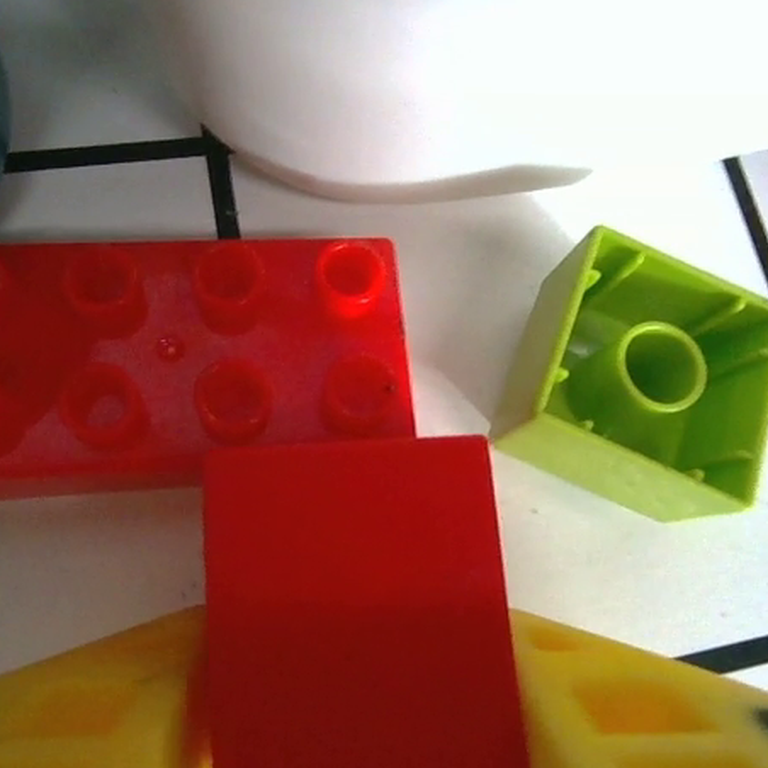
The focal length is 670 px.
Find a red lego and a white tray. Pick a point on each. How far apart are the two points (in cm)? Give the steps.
Red lego: pixel (354, 580), depth ≈ 6.9 cm
White tray: pixel (513, 85), depth ≈ 7.9 cm
Offset across the image ≈ 5.9 cm
Depth offset = 7.9 - 6.9 = 1.0 cm
Distance = sqrt(offset across the image^2 + depth offset^2) = sqrt(5.9^2 + 1.0^2) = 6.0 cm
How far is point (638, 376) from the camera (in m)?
0.103
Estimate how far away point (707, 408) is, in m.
0.097
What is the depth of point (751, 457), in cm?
8.8
